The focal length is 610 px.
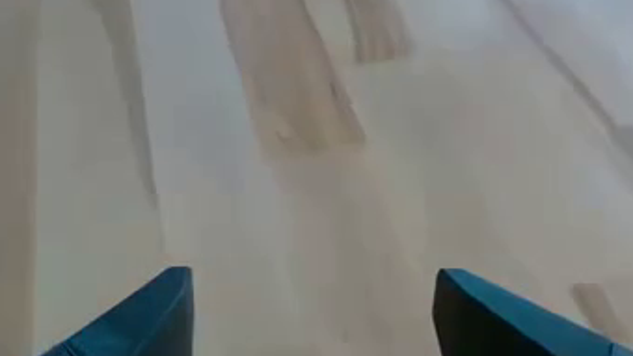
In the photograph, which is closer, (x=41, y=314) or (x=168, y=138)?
(x=41, y=314)

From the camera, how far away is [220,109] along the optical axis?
26.3 cm

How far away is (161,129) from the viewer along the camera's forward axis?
0.835 feet

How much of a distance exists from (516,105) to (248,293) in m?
0.145

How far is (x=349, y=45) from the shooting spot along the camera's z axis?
29.5 cm

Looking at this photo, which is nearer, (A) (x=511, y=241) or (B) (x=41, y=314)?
(B) (x=41, y=314)

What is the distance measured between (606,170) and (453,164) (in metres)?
0.060

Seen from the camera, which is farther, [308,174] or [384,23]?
[384,23]

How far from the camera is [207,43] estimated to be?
292 mm

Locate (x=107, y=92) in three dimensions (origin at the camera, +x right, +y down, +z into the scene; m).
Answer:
(-0.094, -0.038, 0.269)

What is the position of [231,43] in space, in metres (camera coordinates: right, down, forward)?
(-0.041, -0.064, 0.293)

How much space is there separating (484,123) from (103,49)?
179mm

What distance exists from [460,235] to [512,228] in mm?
20

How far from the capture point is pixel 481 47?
0.971 feet

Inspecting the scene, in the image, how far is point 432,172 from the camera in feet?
0.799

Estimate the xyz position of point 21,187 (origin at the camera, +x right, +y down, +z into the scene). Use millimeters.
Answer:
(-116, 4, 231)

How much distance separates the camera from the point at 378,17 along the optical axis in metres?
0.309

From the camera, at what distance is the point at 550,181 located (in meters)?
0.243

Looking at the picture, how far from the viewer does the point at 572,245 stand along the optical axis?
224 millimetres

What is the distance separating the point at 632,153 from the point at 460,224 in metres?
0.083

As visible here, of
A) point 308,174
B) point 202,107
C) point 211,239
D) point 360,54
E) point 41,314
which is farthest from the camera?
point 360,54

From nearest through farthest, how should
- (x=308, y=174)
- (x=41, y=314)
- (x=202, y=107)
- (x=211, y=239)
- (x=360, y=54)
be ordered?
1. (x=41, y=314)
2. (x=211, y=239)
3. (x=308, y=174)
4. (x=202, y=107)
5. (x=360, y=54)

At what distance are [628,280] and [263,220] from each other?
128mm
